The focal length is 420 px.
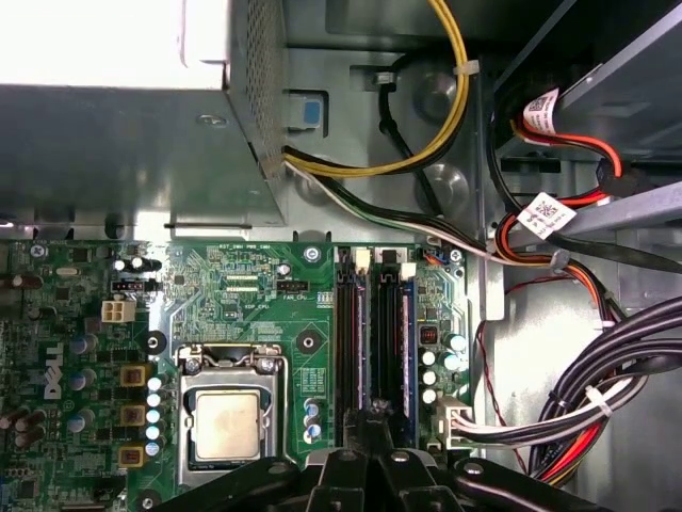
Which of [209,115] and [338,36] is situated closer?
[209,115]

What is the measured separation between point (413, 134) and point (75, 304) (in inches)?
7.63

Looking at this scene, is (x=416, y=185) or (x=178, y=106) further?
(x=416, y=185)

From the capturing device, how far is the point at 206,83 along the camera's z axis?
0.071m

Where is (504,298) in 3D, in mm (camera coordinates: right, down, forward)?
(91, 20, 232)

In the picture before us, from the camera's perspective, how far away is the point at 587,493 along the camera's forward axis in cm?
23.0

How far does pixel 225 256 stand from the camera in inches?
8.25

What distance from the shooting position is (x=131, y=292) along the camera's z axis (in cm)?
20.4

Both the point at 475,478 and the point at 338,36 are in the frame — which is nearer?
the point at 475,478

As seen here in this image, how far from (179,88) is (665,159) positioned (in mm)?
258

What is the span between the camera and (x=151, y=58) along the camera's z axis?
7.0 centimetres

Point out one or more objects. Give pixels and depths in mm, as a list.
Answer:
- green motherboard [257,287]: 209 mm
- processor socket [226,420]: 198 mm

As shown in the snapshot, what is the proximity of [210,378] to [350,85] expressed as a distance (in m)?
0.169

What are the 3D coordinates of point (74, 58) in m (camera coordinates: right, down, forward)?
(-0.044, -0.034, 0.070)

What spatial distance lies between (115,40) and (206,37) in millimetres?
15

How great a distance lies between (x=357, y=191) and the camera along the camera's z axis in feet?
0.746

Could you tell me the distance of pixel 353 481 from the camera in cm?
9.3

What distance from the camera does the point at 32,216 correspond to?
0.624 feet
